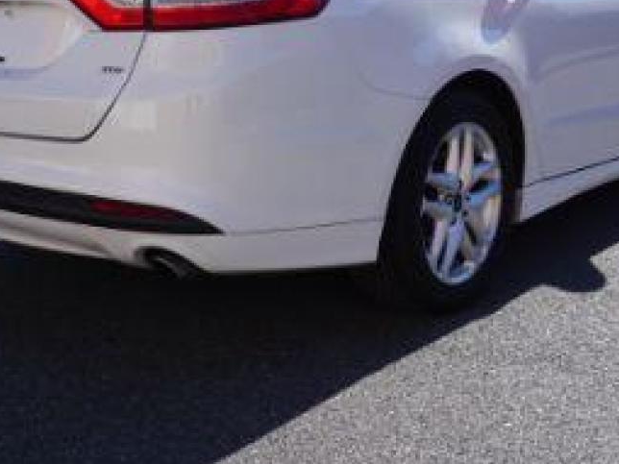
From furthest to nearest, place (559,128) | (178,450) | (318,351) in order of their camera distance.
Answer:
(559,128) → (318,351) → (178,450)

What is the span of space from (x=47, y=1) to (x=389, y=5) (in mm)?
1001

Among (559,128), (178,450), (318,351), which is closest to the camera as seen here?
(178,450)

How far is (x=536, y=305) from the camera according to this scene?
13.0 feet

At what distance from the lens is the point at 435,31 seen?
3.41 metres

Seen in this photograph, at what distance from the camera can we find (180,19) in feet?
9.49

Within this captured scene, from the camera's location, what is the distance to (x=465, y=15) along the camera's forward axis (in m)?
3.55

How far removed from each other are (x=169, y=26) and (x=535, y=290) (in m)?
1.88

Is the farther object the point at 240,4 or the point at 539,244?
the point at 539,244

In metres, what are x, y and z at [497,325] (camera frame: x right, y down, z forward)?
(0.63, 0.31, 3.76)

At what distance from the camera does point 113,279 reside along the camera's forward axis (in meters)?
4.17

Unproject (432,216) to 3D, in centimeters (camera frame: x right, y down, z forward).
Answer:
(40, -5, 363)

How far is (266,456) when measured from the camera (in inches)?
112

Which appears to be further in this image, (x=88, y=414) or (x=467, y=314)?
(x=467, y=314)

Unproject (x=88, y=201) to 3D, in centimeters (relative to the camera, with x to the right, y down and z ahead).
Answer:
(-61, -9, 299)

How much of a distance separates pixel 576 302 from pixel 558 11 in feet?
3.48

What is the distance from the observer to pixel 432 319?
3764 millimetres

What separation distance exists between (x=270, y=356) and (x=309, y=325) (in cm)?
30

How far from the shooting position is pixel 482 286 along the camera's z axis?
3930mm

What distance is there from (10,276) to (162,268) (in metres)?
1.33

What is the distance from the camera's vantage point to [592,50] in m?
4.28

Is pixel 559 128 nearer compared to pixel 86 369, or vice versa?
pixel 86 369

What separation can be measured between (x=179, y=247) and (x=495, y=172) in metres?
1.38
